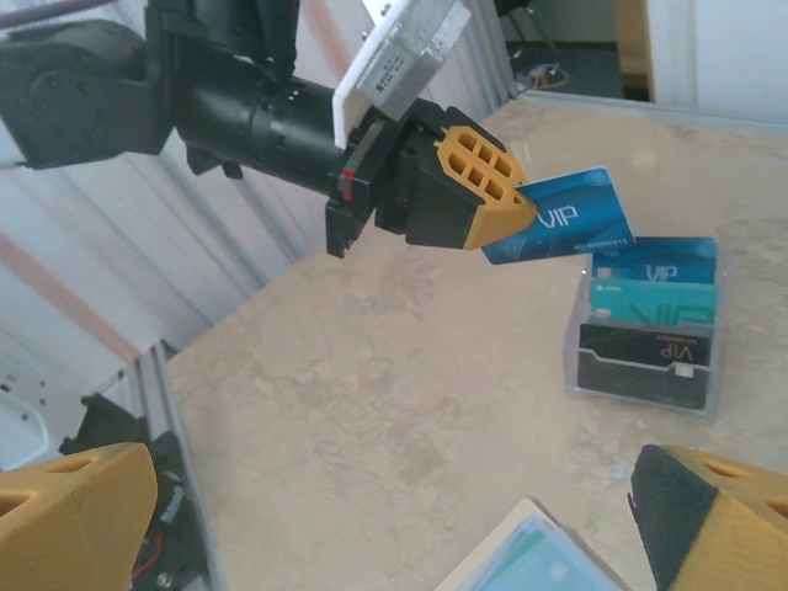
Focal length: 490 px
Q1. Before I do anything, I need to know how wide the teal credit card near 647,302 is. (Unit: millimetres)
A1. Approximately 32 millimetres.

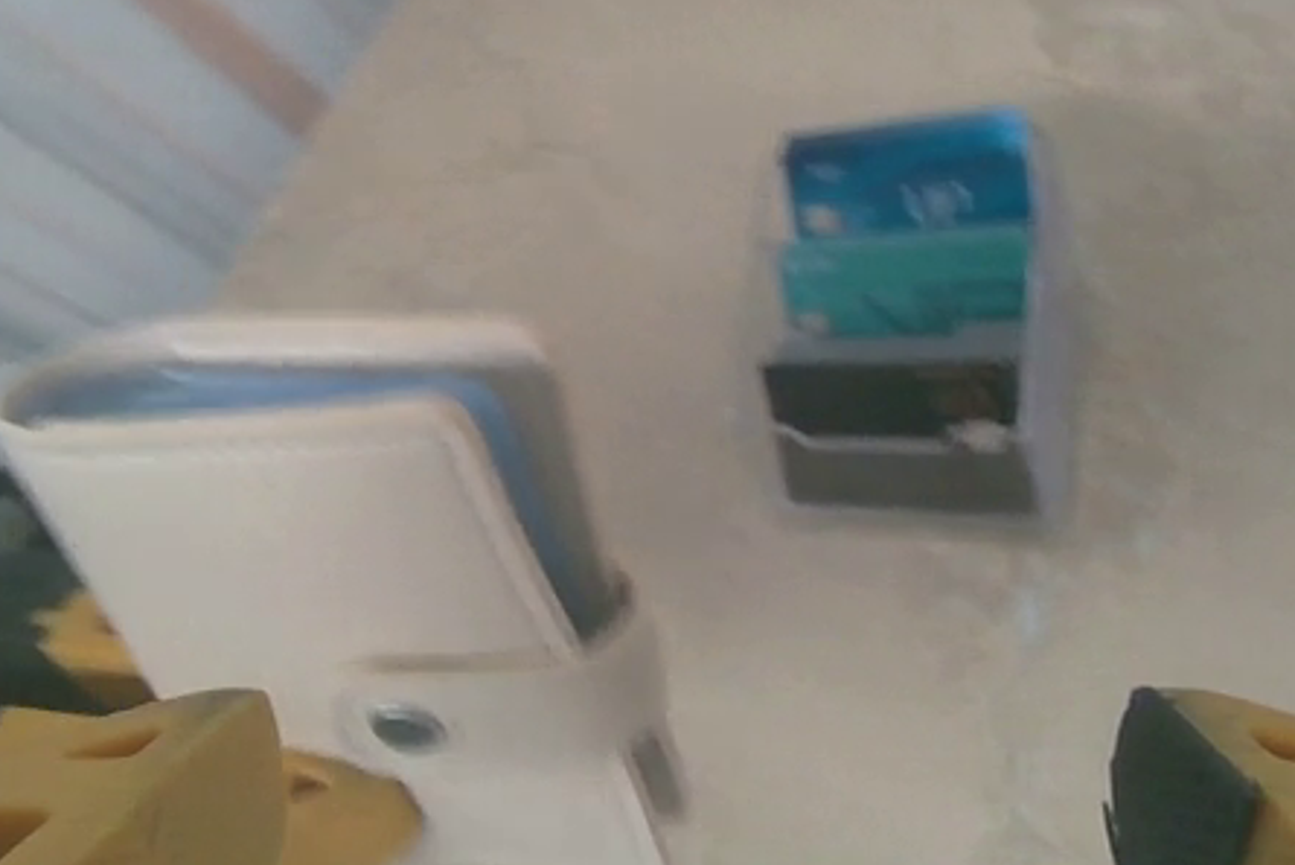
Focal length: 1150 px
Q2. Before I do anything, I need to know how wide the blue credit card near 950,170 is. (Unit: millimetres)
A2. Approximately 37 millimetres.

